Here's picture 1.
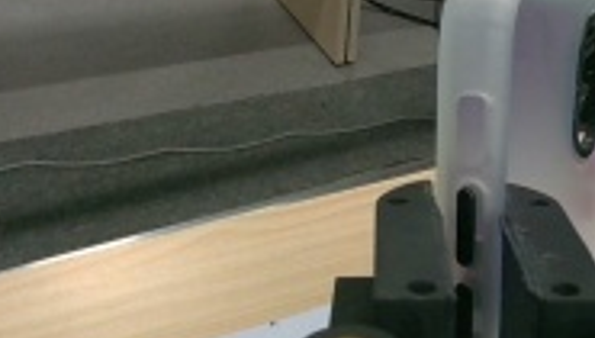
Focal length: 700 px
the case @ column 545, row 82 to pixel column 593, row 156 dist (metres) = 0.03
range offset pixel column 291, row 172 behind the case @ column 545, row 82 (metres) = 1.38
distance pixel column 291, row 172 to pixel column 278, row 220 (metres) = 1.08
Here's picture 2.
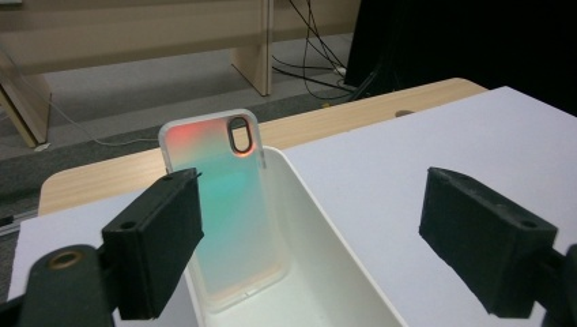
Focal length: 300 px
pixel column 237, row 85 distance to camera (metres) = 1.95
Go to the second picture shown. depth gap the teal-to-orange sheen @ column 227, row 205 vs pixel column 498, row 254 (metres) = 0.18
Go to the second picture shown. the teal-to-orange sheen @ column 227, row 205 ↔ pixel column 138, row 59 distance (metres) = 1.43
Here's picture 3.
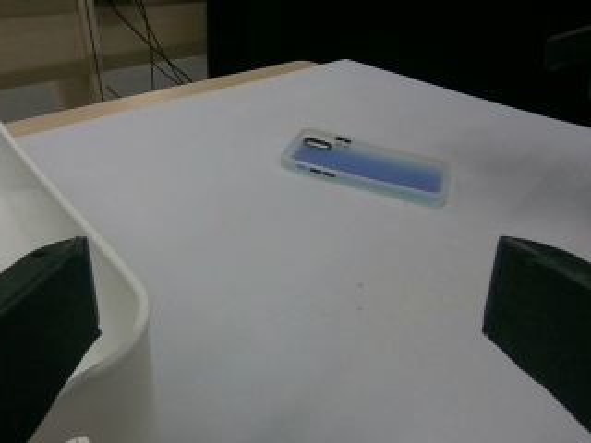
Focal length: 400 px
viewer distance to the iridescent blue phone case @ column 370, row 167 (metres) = 0.39
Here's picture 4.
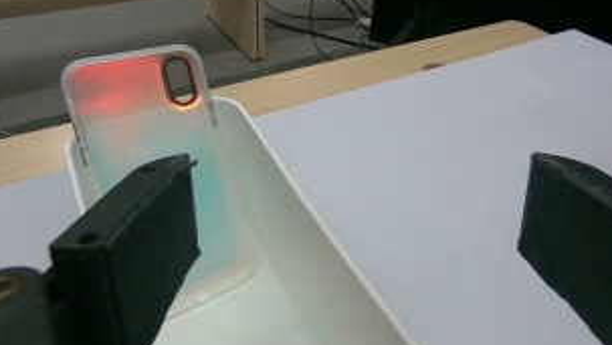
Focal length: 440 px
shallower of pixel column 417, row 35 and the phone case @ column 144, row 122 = phone case @ column 144, row 122
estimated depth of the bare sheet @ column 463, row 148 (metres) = 0.40
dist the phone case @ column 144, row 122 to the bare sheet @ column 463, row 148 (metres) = 0.28
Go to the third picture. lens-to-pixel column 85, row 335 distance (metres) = 0.08
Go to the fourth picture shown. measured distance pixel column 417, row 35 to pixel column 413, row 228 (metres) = 1.34
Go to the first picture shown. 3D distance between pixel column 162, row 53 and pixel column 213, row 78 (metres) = 0.18
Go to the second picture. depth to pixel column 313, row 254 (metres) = 0.23
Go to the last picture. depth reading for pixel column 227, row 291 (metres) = 0.28
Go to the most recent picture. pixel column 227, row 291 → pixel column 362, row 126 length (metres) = 0.21
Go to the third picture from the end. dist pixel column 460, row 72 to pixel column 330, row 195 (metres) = 1.12
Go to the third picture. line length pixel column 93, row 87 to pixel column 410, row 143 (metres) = 1.55
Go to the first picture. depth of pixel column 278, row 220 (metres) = 0.43
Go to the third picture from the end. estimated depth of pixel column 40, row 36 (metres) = 1.17
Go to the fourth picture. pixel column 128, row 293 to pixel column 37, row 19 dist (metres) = 2.50
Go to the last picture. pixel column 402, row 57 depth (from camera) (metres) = 0.57
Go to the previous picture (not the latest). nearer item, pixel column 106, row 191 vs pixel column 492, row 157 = pixel column 106, row 191
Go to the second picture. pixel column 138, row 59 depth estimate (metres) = 1.40
